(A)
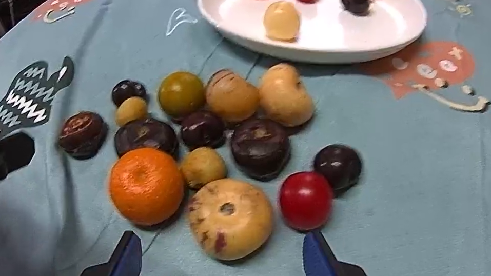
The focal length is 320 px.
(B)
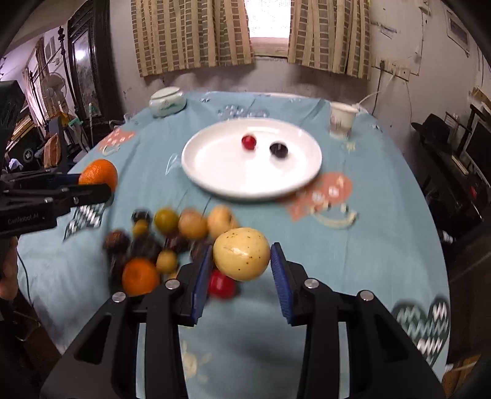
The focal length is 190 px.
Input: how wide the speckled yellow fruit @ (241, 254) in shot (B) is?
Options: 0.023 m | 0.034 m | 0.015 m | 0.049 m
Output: 0.034 m
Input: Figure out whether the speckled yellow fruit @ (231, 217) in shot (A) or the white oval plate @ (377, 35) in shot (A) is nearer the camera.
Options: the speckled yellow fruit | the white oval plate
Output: the speckled yellow fruit
